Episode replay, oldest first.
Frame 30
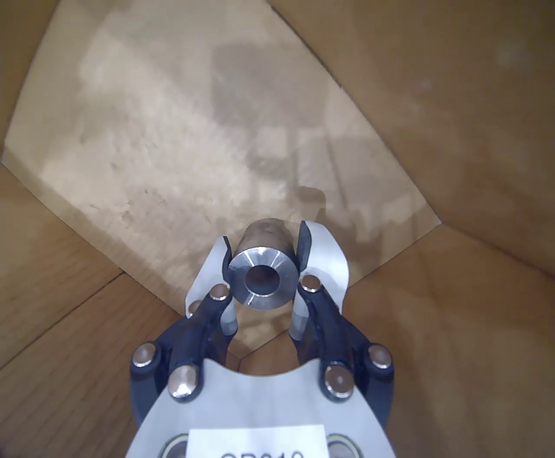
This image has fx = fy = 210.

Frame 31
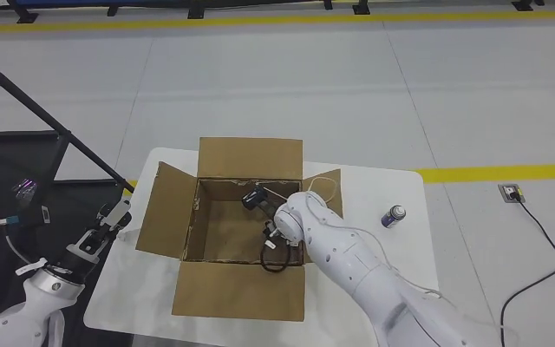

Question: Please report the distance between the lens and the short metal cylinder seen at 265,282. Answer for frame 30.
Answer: 10 cm

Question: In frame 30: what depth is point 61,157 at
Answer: 15 cm

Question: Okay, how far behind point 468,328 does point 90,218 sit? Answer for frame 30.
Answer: 8 cm

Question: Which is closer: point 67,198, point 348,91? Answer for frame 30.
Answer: point 348,91

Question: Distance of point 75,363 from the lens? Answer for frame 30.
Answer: 12 cm

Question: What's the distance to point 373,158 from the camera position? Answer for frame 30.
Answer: 13 cm

